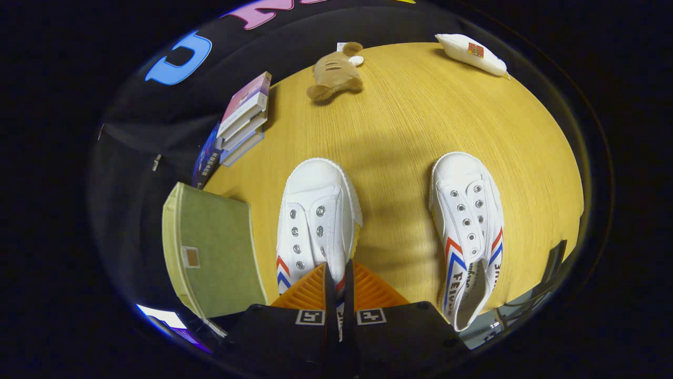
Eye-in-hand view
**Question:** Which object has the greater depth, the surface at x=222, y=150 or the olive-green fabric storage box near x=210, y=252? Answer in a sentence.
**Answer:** For the surface at x=222, y=150 versus the olive-green fabric storage box near x=210, y=252, the deeper object is the surface at x=222, y=150.

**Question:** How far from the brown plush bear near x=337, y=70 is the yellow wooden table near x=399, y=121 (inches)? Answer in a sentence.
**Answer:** The 3D distance between the yellow wooden table near x=399, y=121 and the brown plush bear near x=337, y=70 comes to 7.5 inches.

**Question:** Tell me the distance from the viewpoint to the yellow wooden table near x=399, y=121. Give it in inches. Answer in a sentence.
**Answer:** The z-distance from the camera to the yellow wooden table near x=399, y=121 is 9.7 inches.

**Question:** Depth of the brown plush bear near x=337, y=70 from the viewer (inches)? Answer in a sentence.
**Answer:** The z-distance from the camera to the brown plush bear near x=337, y=70 is 10.5 inches.

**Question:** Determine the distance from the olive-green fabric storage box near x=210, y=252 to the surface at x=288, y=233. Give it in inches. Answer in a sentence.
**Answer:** The surface at x=288, y=233 lies at a distance from the olive-green fabric storage box near x=210, y=252 of about 7.4 inches.

